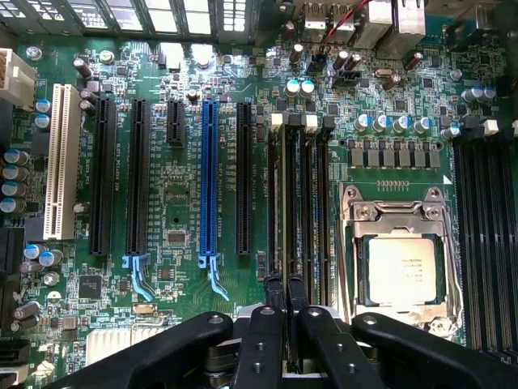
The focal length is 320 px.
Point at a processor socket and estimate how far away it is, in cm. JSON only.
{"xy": [402, 267], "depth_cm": 19.2}
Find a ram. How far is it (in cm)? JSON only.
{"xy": [285, 211], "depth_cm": 19.0}
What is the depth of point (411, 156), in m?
0.203
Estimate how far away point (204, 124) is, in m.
0.189
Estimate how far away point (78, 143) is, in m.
0.183
